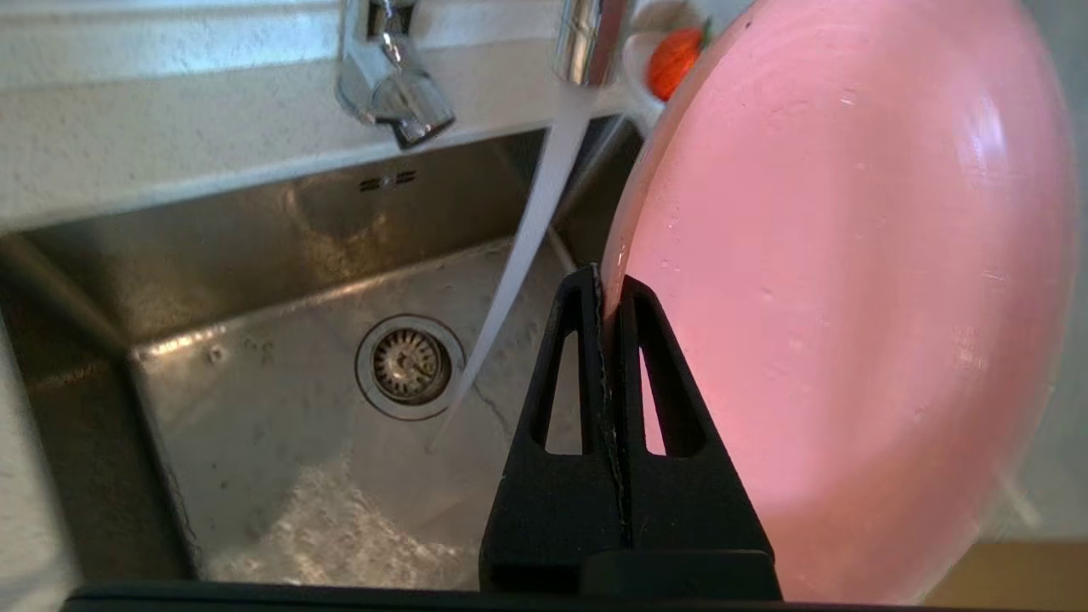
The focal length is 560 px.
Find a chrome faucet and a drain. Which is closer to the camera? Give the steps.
Chrome faucet: pixel (391, 94), depth ≈ 39.0 cm
Drain: pixel (410, 359), depth ≈ 59.8 cm
Depths: 39.0 < 59.8
Closer to the camera: chrome faucet
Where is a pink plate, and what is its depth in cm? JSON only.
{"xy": [844, 226], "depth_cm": 18.8}
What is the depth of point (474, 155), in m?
0.50
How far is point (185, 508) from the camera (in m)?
0.47
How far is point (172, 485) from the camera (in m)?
0.47
